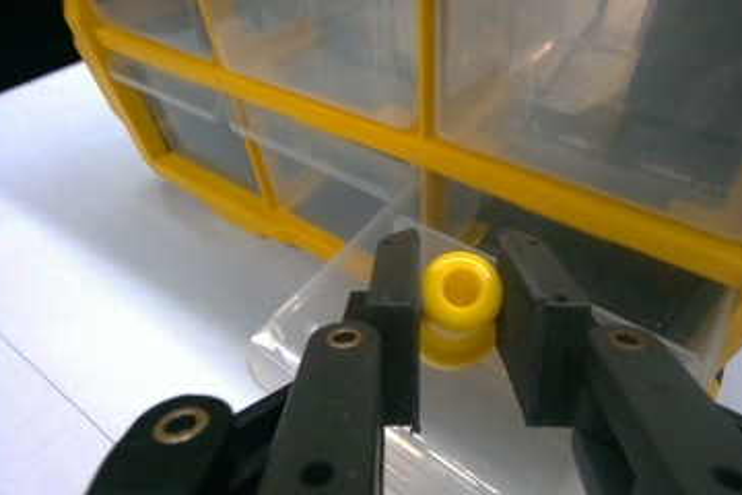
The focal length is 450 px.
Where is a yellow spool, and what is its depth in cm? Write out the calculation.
Pixel: (462, 289)
Endpoints: (461, 252), (461, 368)
Apparent size = 368 - 252 = 116 px
Real size ~ 2.6 cm
Distance from the camera = focal length * real size / apparent size = 450 * 2.6 / 116 = 10.1 cm
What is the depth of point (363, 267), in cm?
16.8
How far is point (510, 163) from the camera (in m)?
0.163
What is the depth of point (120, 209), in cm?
33.8
